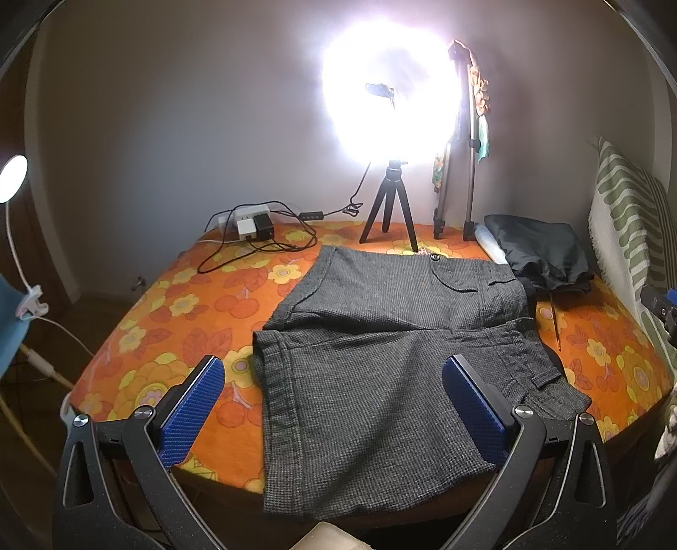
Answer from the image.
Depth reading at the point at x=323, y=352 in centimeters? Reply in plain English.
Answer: The camera depth at the point at x=323, y=352 is 30.2 centimeters.
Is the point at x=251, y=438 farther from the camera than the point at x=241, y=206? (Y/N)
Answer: N
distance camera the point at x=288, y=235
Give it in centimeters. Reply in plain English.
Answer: The image puts the point at x=288, y=235 at a depth of 62.7 centimeters.
